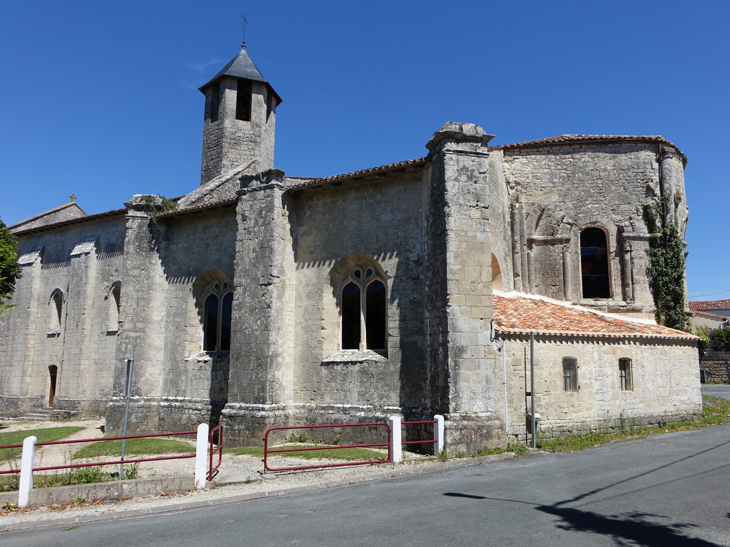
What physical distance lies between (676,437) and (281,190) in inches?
436

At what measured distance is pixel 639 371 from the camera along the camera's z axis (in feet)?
45.3

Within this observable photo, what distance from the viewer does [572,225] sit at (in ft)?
57.4

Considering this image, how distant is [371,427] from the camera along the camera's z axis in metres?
12.5

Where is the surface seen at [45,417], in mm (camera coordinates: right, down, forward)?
(-12258, 5550, 20922)

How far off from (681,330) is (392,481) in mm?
12155

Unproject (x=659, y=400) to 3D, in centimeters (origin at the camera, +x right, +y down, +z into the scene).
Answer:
(760, 329, 1408)

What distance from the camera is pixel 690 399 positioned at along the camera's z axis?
14766 millimetres

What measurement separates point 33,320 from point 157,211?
10.2 m

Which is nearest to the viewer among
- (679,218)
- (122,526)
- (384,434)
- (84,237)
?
(122,526)

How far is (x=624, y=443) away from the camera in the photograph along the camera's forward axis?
11680 mm

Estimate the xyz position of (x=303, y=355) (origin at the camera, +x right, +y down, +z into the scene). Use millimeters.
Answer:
(-1545, 2068, 13766)

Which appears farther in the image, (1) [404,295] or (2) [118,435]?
(2) [118,435]

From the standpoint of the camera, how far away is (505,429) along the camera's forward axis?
1106cm

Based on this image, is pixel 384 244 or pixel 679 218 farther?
pixel 679 218

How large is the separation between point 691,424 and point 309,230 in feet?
36.9

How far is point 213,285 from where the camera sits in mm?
16312

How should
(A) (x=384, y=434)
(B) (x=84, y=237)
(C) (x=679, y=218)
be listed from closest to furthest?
1. (A) (x=384, y=434)
2. (C) (x=679, y=218)
3. (B) (x=84, y=237)

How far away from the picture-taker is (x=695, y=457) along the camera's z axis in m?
9.91

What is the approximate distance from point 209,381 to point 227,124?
10.7 meters

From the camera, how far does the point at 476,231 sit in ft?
37.9

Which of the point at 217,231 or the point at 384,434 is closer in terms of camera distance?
the point at 384,434

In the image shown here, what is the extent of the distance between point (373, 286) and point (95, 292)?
1270cm
